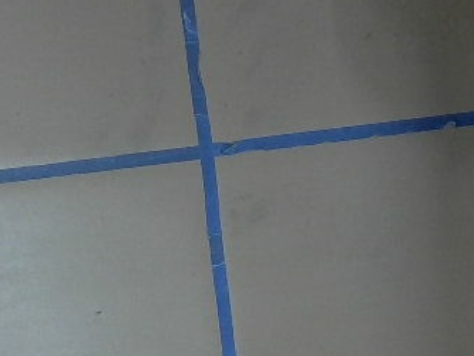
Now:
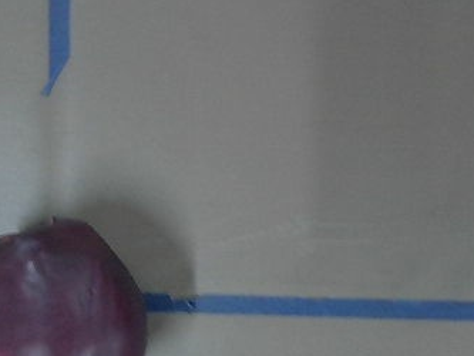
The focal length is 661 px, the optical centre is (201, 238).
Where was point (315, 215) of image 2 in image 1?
[31, 107]
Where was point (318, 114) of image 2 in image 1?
[19, 38]
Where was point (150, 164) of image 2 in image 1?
out of view
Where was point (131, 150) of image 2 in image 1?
out of view
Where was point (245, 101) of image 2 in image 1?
out of view
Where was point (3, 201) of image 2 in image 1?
out of view
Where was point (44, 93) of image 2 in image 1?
out of view
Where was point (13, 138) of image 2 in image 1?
out of view
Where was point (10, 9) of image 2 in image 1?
out of view
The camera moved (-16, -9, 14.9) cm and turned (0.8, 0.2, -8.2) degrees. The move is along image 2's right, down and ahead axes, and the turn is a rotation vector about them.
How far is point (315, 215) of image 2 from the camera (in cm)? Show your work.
In image 1: (31, 107)
Lens distortion: small
Corrected for the turn = (31, 107) rotated by (-0.8, -0.2, 8.2) degrees = (49, 93)
Disparity in x = 49 - 315 = -266 px
Pixels from centre = 49 - 201 = -152 px
Depth = (focal length × move right - pixels from centre × move ahead) / disparity = (661 × (-16) - (-152) × 14.9) / (-266) = (-10576 - (-2264.8)) / (-266) = -8311.2 / (-266) = 31.2 cm
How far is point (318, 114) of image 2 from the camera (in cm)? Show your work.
In image 1: (19, 38)
Lens distortion: small
Corrected for the turn = (19, 38) rotated by (-0.8, -0.2, 8.2) degrees = (47, 24)
Disparity in x = 47 - 318 = -271 px
Pixels from centre = 47 - 201 = -154 px
Depth = (focal length × move right - pixels from centre × move ahead) / disparity = (661 × (-16) - (-154) × 14.9) / (-271) = (-10576 - (-2294.6)) / (-271) = -8281.4 / (-271) = 30.6 cm
